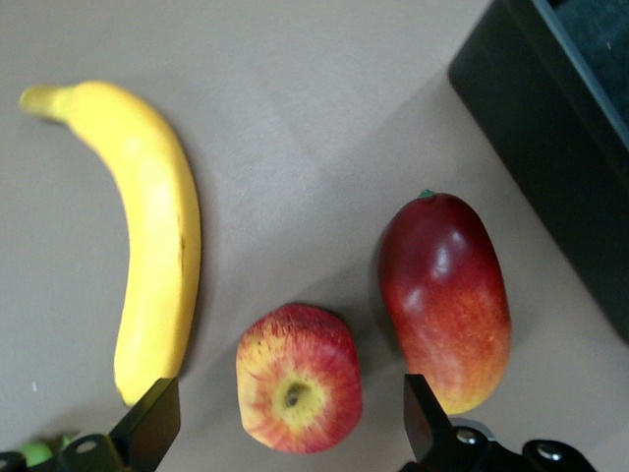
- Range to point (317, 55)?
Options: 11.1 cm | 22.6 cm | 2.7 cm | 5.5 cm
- 22.6 cm
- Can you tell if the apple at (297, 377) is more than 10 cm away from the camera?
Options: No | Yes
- Yes
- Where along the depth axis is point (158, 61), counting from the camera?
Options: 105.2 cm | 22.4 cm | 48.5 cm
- 22.4 cm
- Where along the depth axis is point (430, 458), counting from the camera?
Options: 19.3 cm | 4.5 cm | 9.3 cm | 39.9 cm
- 9.3 cm
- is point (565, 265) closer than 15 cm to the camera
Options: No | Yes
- No
